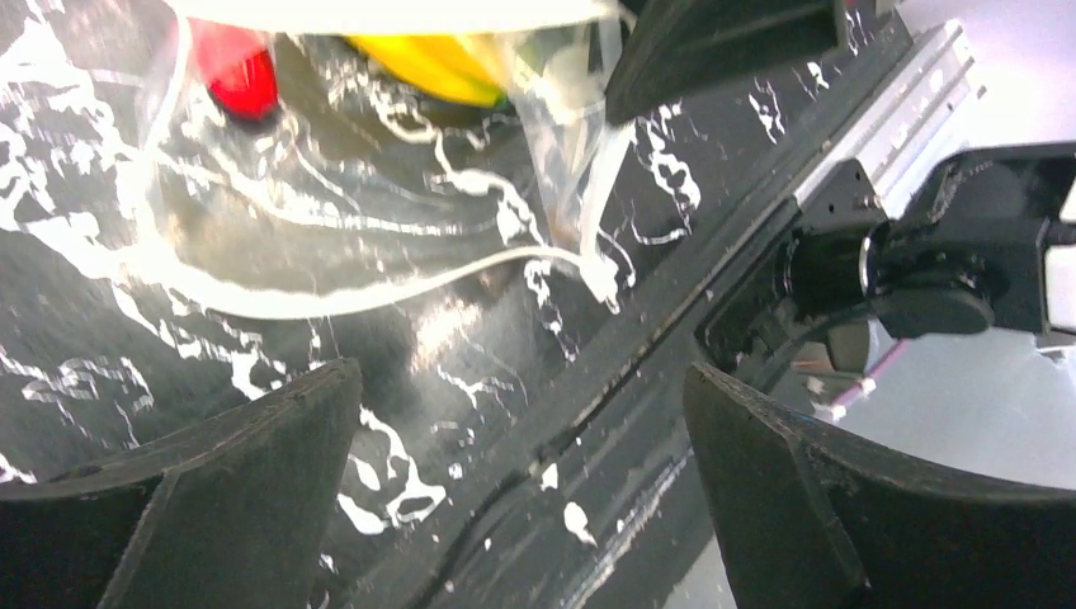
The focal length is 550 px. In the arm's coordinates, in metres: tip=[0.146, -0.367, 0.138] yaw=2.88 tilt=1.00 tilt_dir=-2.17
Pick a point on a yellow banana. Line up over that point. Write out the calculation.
Yellow banana: pixel (428, 60)
Going straight down, the gripper lands at: (404, 356)
Error right in the image ~ 0.001 m
Error up in the image ~ 0.130 m
Image right, in the arm's axes = (cos(yaw), sin(yaw)) = (cos(2.88), sin(2.88)) = (-0.966, 0.259)
Image up, in the arm's axes = (-sin(yaw), cos(yaw)) = (-0.259, -0.966)
Move = error right * image right + error up * image up = 0.001 * (-0.966, 0.259) + 0.130 * (-0.259, -0.966) = (-0.035, -0.125) m
Target = tip + move = (0.146, -0.367) + (-0.035, -0.125) = (0.111, -0.492) m
Length of the move = sqrt((-0.035)**2 + (-0.125)**2) = 0.130 m
Lined up already (within 0.02 m)? 0.130 >= 0.02, so no
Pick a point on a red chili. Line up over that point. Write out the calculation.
Red chili: pixel (234, 60)
Going straight down, the gripper lands at: (404, 356)
Error right in the image ~ -0.075 m
Error up in the image ~ 0.120 m
Image right, in the arm's axes = (cos(yaw), sin(yaw)) = (cos(2.88), sin(2.88)) = (-0.966, 0.259)
Image up, in the arm's axes = (-sin(yaw), cos(yaw)) = (-0.259, -0.966)
Move = error right * image right + error up * image up = -0.075 * (-0.966, 0.259) + 0.120 * (-0.259, -0.966) = (0.041, -0.135) m
Target = tip + move = (0.146, -0.367) + (0.041, -0.135) = (0.187, -0.502) m
Length of the move = sqrt(0.041**2 + (-0.135)**2) = 0.141 m
Lined up already (within 0.02 m)? 0.141 >= 0.02, so no
